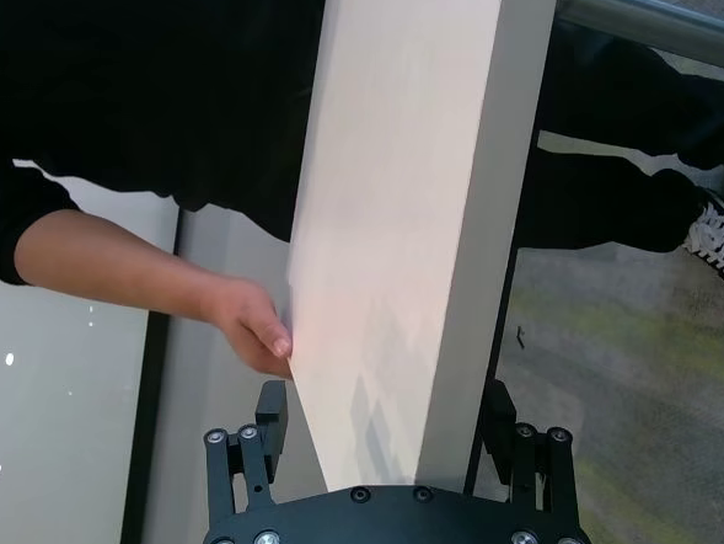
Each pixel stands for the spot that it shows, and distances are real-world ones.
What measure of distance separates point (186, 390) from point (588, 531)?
104.9 cm

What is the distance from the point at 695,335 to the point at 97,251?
3.243 ft

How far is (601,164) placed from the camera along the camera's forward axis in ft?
2.598

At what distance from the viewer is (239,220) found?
1294mm

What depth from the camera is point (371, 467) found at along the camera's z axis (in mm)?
178

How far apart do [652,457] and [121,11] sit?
1.123 metres

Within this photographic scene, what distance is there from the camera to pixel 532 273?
1411 mm

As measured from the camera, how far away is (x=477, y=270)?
141 millimetres

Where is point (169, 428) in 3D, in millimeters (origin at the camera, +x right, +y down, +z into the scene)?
(-532, 432, 1313)

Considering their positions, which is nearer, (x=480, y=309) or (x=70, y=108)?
(x=480, y=309)

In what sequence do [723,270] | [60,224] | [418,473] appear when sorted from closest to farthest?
[418,473] → [60,224] → [723,270]

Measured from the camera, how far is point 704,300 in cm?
89.1

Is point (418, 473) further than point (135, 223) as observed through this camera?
No

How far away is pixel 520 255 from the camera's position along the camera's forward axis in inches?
58.47

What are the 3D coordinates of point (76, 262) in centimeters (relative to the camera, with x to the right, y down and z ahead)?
(-26.6, -0.9, 44.2)

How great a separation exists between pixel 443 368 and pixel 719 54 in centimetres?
36.7

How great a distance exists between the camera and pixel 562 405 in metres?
1.219

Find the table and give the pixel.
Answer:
(396, 219)
